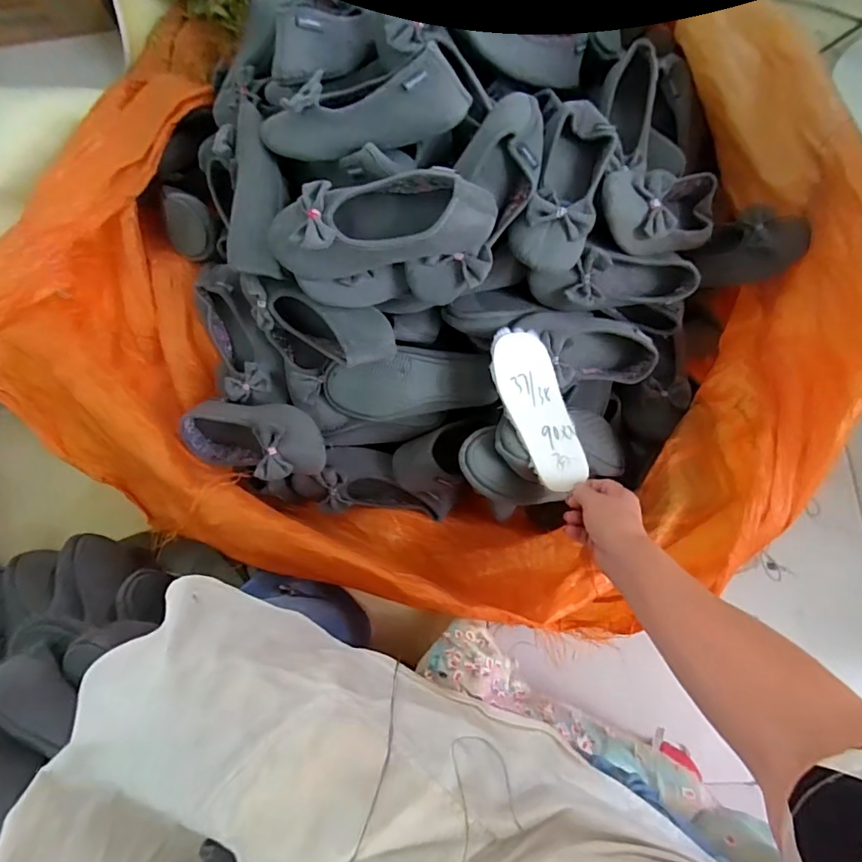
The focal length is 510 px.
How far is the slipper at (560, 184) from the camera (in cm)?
60.5
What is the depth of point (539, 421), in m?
0.595
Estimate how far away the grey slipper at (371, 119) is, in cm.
55.4
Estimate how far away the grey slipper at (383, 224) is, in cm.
53.1
